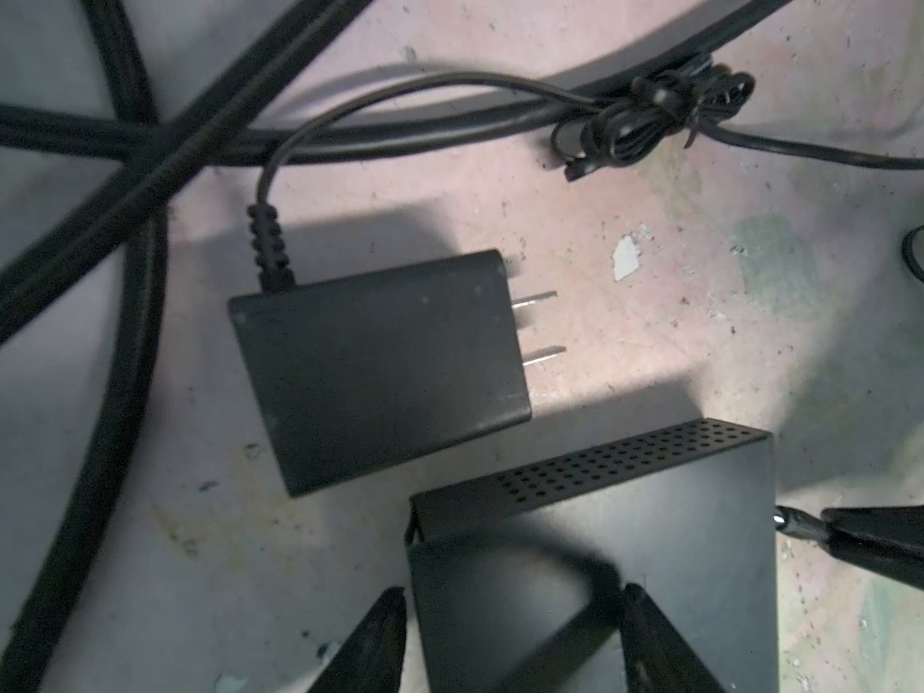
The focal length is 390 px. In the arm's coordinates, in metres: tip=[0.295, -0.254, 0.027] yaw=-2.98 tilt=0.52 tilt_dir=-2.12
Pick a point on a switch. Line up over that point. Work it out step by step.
Switch: at (659, 510)
Going straight down, the gripper lands at: (505, 600)
Error right in the image ≈ 0.038 m
Error up in the image ≈ 0.019 m
Image right, in the arm's axes = (cos(yaw), sin(yaw)) = (cos(-2.98), sin(-2.98)) = (-0.987, -0.161)
Image up, in the arm's axes = (-sin(yaw), cos(yaw)) = (0.161, -0.987)
Move = error right * image right + error up * image up = 0.038 * (-0.987, -0.161) + 0.019 * (0.161, -0.987) = (-0.034, -0.025) m
Target = tip + move = (0.295, -0.254) + (-0.034, -0.025) = (0.261, -0.279) m
Distance to move = sqrt((-0.034)^2 + (-0.025)^2) = 0.042 m
Lined up already (within 0.02 m)? 0.042 >= 0.02, so no
